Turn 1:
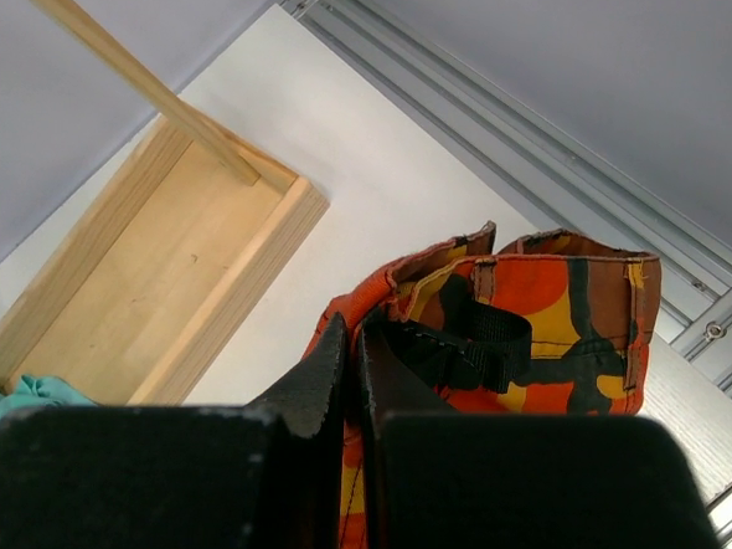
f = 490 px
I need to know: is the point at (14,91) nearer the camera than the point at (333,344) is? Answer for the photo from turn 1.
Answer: no
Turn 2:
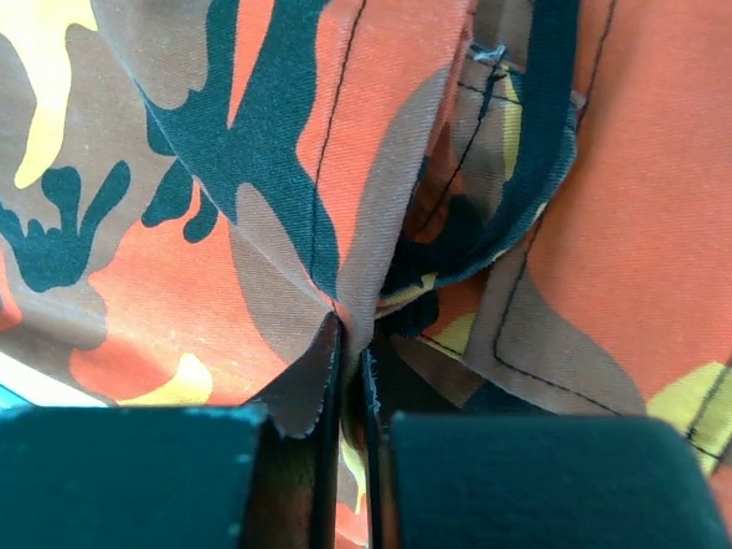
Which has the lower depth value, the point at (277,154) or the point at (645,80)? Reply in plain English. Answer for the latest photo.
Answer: Between the point at (645,80) and the point at (277,154), the nearer to the camera turns out to be the point at (645,80).
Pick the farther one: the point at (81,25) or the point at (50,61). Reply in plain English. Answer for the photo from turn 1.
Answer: Of the point at (81,25) and the point at (50,61), the one with the larger depth is the point at (50,61).
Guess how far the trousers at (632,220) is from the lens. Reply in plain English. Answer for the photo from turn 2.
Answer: Seen from the camera, the trousers at (632,220) lies at a depth of 109 millimetres.
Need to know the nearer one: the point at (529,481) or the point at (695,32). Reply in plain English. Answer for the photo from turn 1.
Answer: The nearer to the camera, of the point at (529,481) and the point at (695,32), is the point at (529,481).
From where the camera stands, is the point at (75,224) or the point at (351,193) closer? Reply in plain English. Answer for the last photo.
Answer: Out of the point at (75,224) and the point at (351,193), closest to the camera is the point at (351,193).
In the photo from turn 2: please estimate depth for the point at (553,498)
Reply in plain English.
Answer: The estimated depth of the point at (553,498) from the camera is 31 millimetres.
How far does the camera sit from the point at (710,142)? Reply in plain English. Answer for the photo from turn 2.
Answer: The distance between the lens and the point at (710,142) is 101 millimetres.
